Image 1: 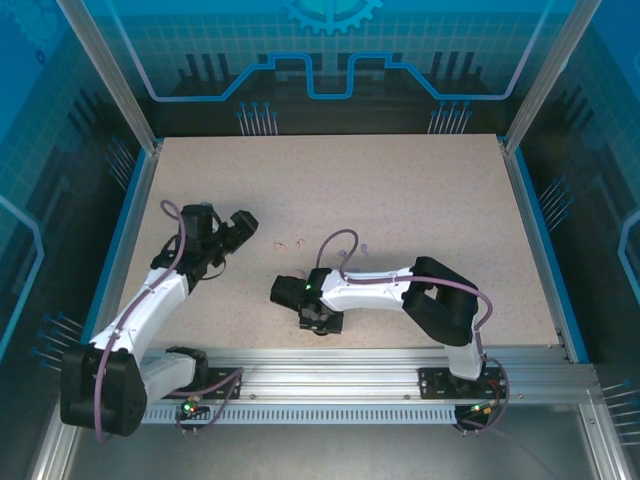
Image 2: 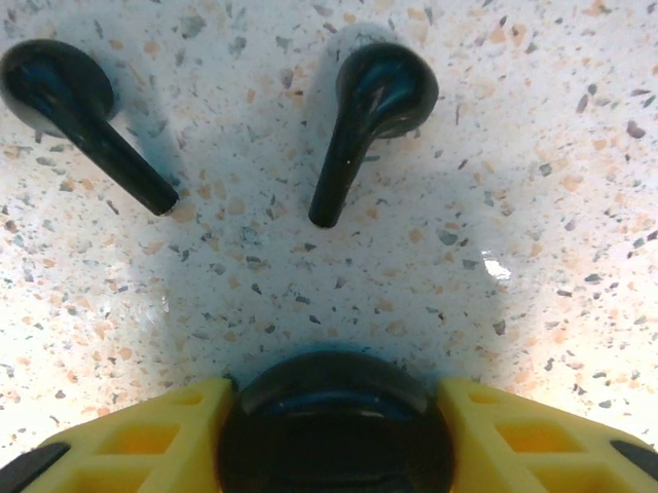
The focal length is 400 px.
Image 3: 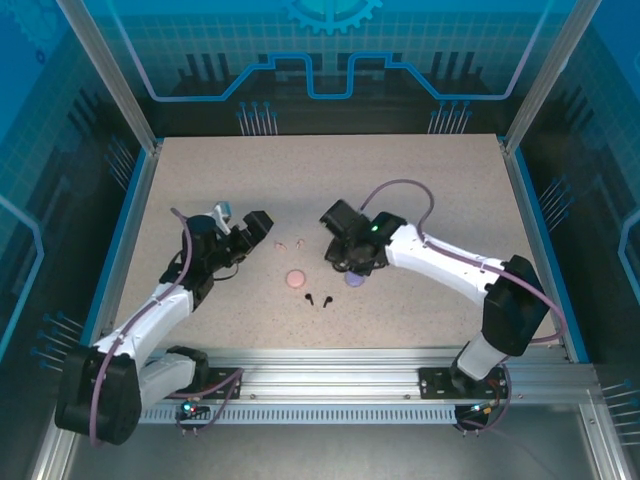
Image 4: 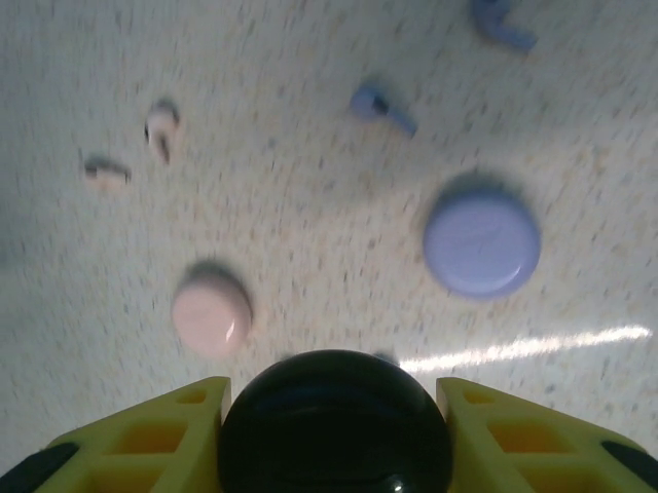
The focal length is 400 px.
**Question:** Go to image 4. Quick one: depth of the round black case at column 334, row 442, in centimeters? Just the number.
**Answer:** 7

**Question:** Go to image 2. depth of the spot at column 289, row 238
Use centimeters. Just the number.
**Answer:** 8

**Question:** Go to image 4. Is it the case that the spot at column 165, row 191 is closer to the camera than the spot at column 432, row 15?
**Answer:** nope

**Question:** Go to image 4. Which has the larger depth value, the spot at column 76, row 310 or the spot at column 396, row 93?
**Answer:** spot at column 76, row 310

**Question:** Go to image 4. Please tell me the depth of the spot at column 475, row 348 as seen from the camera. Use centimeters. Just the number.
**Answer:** 20

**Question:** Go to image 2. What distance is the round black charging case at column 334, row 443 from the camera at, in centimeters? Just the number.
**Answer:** 7

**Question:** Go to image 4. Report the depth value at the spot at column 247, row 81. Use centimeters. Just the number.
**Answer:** 21

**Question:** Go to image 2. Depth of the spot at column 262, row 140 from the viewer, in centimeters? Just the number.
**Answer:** 7

